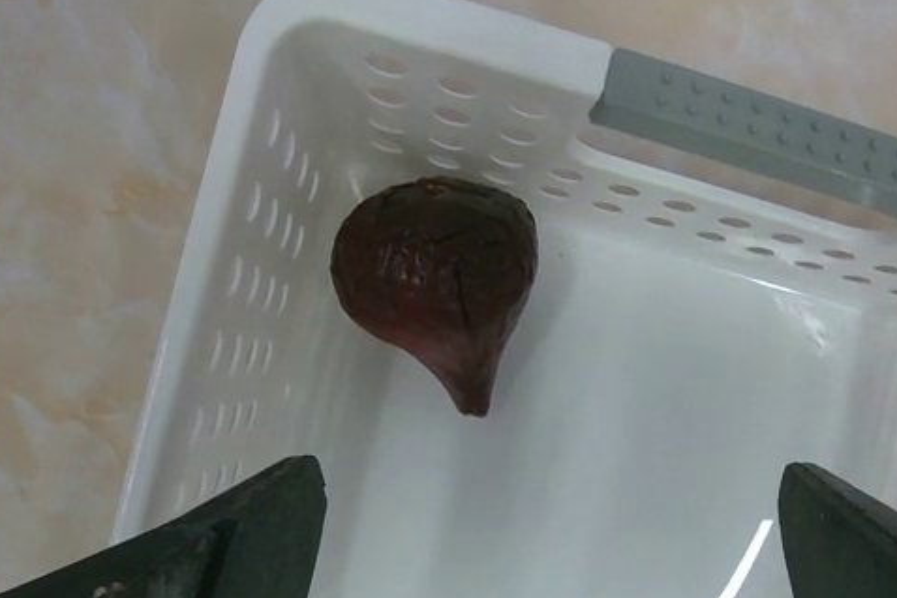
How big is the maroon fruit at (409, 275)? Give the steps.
Physical size ≈ 4.6 cm
Edges: (333, 249), (519, 315)
Size in the image = sqrt((519 - 333)^2 + (315 - 249)^2) = 197 px
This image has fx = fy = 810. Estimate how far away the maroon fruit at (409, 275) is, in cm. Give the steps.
Depth = focal length * physical size / size in the image = 810 * 4.6 / 197 = 18.9 cm
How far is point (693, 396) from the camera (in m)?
0.24
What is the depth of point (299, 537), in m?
0.14
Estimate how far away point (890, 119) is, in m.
0.25
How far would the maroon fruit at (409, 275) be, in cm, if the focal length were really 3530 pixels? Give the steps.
Depth = focal length * physical size / size in the image = 3530 * 4.6 / 197 = 82.4 cm
